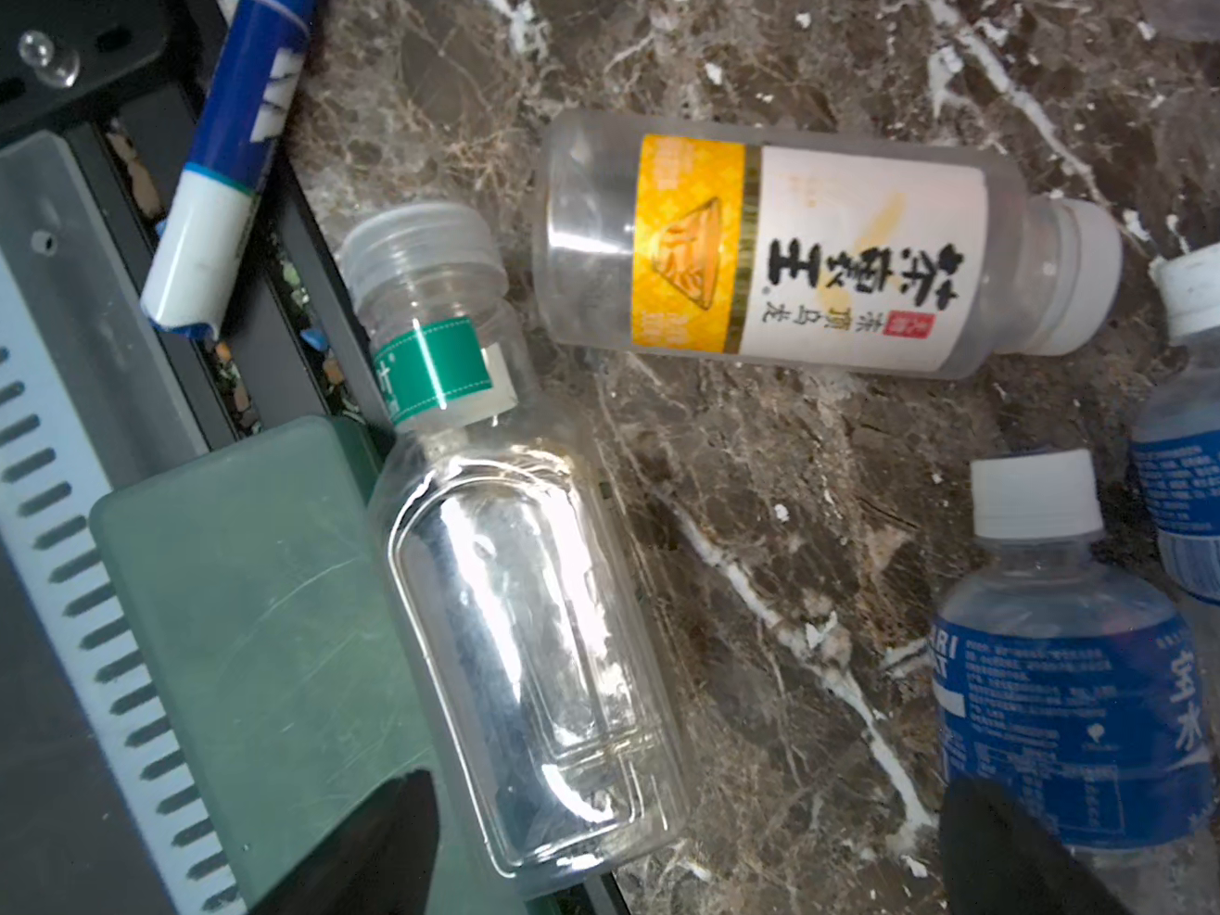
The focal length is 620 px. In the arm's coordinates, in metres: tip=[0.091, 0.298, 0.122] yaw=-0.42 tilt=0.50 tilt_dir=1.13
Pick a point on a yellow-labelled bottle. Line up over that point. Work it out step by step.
Yellow-labelled bottle: at (812, 253)
Where the gripper would land: (672, 630)
Offset right in the image ~ 0.033 m
Offset up in the image ~ 0.097 m
Image right, in the arm's axes = (cos(yaw), sin(yaw)) = (cos(-0.42), sin(-0.42)) = (0.913, -0.408)
Image up, in the arm's axes = (-sin(yaw), cos(yaw)) = (0.408, 0.913)
Move = offset right * image right + offset up * image up = 0.033 * (0.913, -0.408) + 0.097 * (0.408, 0.913) = (0.070, 0.075) m
New position = tip + move = (0.091, 0.298) + (0.070, 0.075) = (0.161, 0.373) m
Distance to move = sqrt(0.070**2 + 0.075**2) = 0.103 m
Lined up already (within 0.02 m)? 0.103 >= 0.02, so no
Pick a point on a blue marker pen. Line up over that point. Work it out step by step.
Blue marker pen: at (235, 102)
Where the gripper would land: (672, 630)
Offset right in the image ~ -0.127 m
Offset up in the image ~ 0.150 m
Image right, in the arm's axes = (cos(yaw), sin(yaw)) = (cos(-0.42), sin(-0.42)) = (0.913, -0.408)
Image up, in the arm's axes = (-sin(yaw), cos(yaw)) = (0.408, 0.913)
Move = offset right * image right + offset up * image up = -0.127 * (0.913, -0.408) + 0.150 * (0.408, 0.913) = (-0.055, 0.189) m
New position = tip + move = (0.091, 0.298) + (-0.055, 0.189) = (0.036, 0.487) m
Distance to move = sqrt((-0.055)**2 + 0.189**2) = 0.197 m
Lined up already (within 0.02 m)? 0.197 >= 0.02, so no
